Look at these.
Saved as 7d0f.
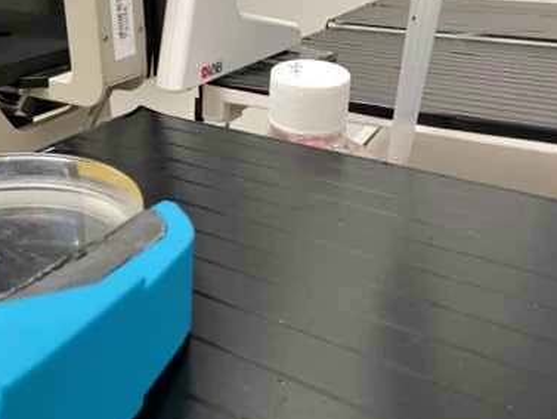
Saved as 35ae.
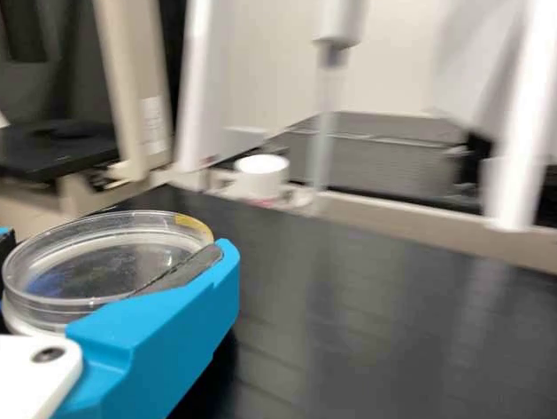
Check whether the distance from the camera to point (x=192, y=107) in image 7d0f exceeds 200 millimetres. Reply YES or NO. YES
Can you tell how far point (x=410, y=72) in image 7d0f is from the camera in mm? It's about 304 millimetres away.
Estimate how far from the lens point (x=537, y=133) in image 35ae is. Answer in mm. It's 251 millimetres away.
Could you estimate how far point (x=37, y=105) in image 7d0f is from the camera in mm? I'd say 366 millimetres.
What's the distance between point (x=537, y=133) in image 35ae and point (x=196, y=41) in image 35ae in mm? Roughly 289 millimetres.
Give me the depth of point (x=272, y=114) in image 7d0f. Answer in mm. The camera is 322 millimetres from point (x=272, y=114) in image 7d0f.
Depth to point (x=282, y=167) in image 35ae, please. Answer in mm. Point (x=282, y=167) in image 35ae sits about 338 millimetres away.
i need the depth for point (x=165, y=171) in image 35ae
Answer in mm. That's 400 millimetres.
